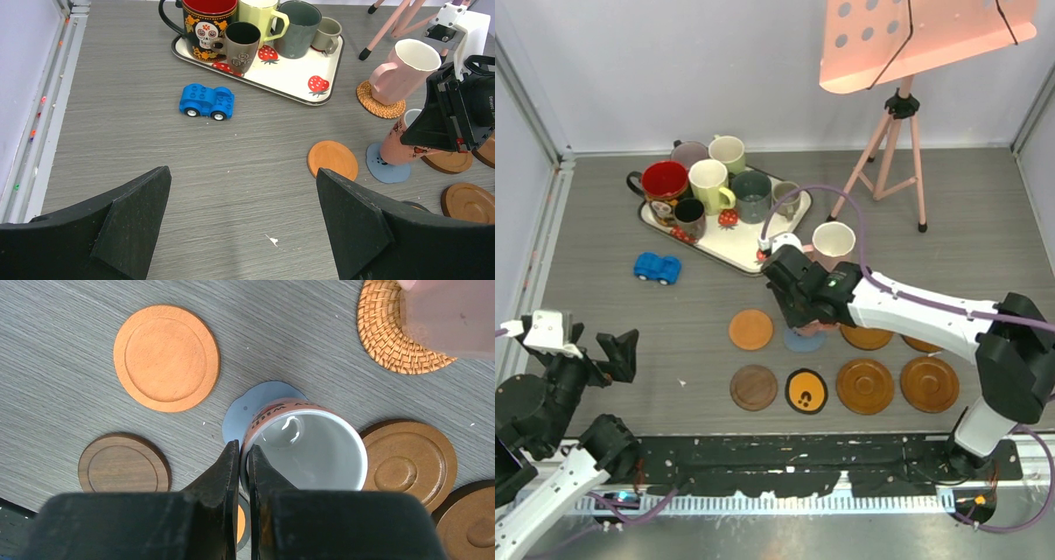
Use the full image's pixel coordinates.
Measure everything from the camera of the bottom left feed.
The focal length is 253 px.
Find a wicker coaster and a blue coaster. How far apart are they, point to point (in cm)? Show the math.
Wicker coaster: pixel (388, 333), depth ≈ 20.7 cm
Blue coaster: pixel (239, 416), depth ≈ 23.1 cm
Offset across the image ≈ 14.2 cm
Depth offset = 23.1 − 20.7 = 2.4 cm
Straight-line distance = √(offset across the image² + depth offset²) = √(14.2² + 2.4²) = 14.4 cm
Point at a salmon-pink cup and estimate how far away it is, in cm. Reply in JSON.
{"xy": [309, 449], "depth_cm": 18.4}
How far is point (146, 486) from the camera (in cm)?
24.5
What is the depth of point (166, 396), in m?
0.222
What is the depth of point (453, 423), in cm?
23.3
